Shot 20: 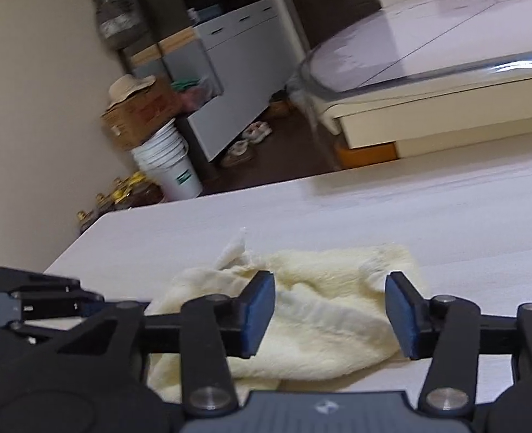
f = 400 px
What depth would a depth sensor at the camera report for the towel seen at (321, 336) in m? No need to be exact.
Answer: 0.2m
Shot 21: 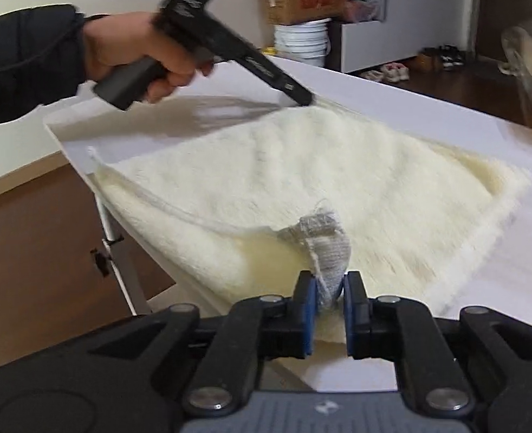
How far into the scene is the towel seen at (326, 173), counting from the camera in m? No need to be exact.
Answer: 0.3m
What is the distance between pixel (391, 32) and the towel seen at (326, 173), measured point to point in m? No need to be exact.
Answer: 2.5m
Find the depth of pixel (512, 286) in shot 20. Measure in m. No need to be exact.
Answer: 0.2m
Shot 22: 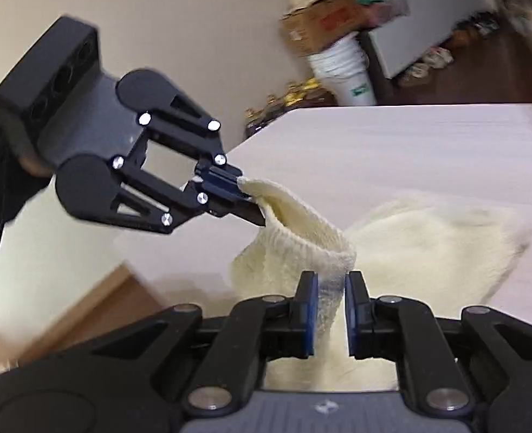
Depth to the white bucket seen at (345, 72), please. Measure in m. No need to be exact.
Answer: 2.0m
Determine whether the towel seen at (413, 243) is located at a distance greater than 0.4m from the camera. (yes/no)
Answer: no
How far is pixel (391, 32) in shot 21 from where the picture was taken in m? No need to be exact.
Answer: 2.3m
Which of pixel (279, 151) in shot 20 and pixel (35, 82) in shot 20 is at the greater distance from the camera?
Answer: pixel (279, 151) in shot 20
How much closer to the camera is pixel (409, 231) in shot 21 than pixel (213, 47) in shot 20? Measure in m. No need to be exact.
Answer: 2.2m
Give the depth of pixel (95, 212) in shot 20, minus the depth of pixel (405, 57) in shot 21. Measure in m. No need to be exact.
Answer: -0.6m
